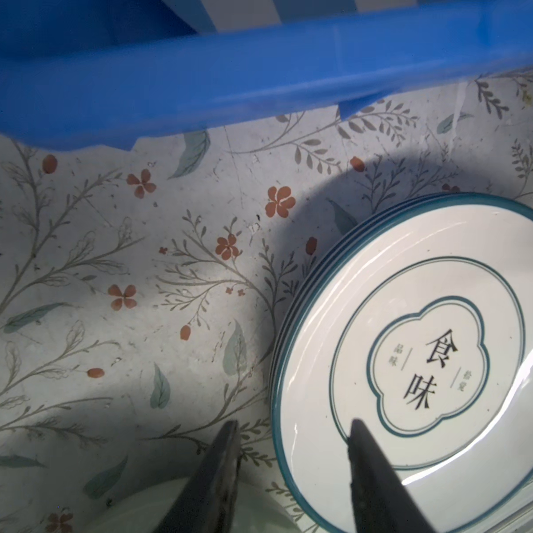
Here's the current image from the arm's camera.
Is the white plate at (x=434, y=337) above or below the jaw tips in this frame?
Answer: above
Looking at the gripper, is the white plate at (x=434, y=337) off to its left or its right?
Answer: right
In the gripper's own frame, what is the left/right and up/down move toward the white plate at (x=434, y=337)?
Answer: 0.088 meters right; 0.030 meters down
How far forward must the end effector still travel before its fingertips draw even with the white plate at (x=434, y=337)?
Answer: 0.082 meters
